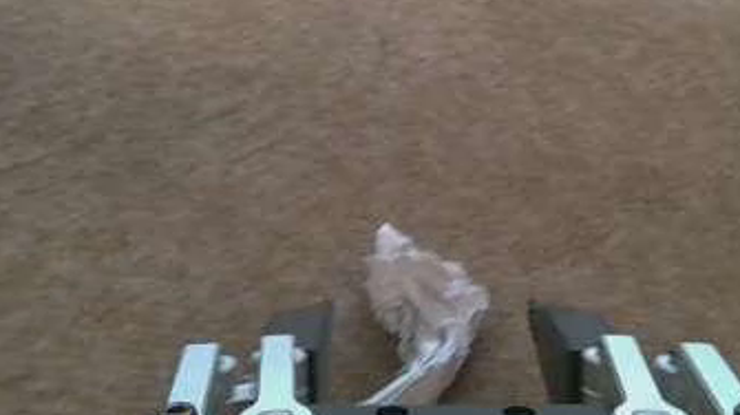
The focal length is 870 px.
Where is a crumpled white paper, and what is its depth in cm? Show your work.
Location: (423, 301)
Edges: (373, 314), (483, 316)
Apparent size = √((483 − 373)² + (316 − 314)²) = 110 px
Real size ≈ 2.9 cm
Depth = focal length × real size / apparent size = 870 × 2.9 / 110 = 22.9 cm
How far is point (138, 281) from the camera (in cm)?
23.6
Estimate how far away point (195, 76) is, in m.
0.307
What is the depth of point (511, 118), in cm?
31.1
